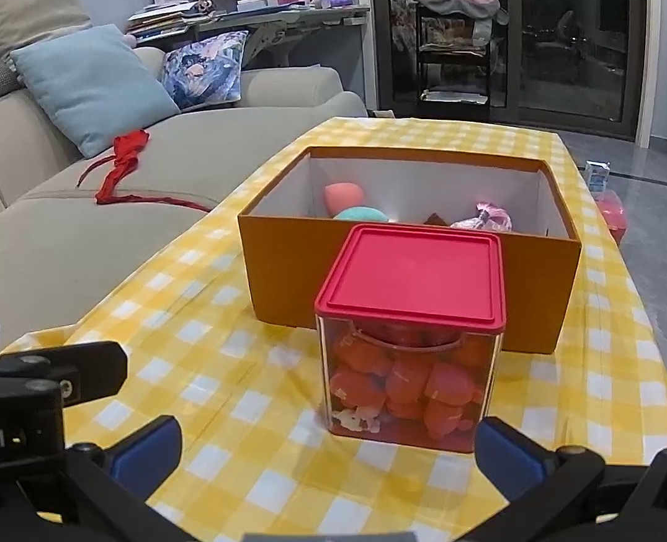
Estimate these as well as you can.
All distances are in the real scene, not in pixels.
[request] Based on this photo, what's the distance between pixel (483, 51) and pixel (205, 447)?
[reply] ~250.6 centimeters
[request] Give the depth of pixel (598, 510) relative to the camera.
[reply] ~7.3 centimeters
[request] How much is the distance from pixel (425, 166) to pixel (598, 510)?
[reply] ~50.0 centimeters
